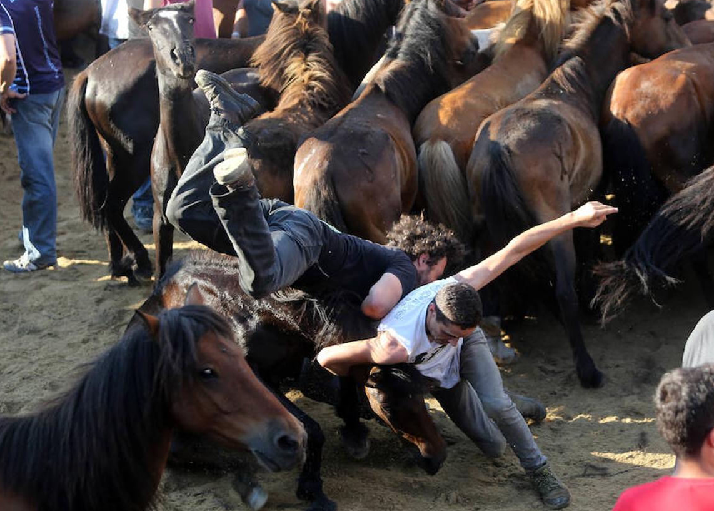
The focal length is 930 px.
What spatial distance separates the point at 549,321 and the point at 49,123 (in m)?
4.21

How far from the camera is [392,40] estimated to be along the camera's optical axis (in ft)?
23.2

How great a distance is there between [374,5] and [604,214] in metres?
3.82

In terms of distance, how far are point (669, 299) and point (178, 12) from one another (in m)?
4.00

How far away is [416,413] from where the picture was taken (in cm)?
435

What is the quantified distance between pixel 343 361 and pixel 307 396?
1152 millimetres

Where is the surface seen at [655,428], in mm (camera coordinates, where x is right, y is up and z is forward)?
(1671, -966, 5169)

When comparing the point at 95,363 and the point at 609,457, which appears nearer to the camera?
the point at 95,363

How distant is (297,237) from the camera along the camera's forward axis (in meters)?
4.14

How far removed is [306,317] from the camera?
456cm

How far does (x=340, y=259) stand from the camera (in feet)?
14.6

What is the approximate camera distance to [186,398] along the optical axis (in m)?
3.15

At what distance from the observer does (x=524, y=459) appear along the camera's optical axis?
180 inches

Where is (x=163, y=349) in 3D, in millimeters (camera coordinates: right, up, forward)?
(-645, -315, 3103)

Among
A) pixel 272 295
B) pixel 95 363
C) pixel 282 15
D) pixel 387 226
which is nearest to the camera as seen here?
pixel 95 363

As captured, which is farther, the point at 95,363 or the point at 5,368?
the point at 5,368

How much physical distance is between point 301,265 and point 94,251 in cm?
440

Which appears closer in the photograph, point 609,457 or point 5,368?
point 609,457

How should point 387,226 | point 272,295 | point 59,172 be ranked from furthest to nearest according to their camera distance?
point 59,172 → point 387,226 → point 272,295

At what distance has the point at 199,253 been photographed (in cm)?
506

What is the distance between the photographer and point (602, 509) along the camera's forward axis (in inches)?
174

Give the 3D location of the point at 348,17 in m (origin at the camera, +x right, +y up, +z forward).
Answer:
(-0.07, 1.89, 7.37)

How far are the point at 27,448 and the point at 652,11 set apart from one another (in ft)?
19.0
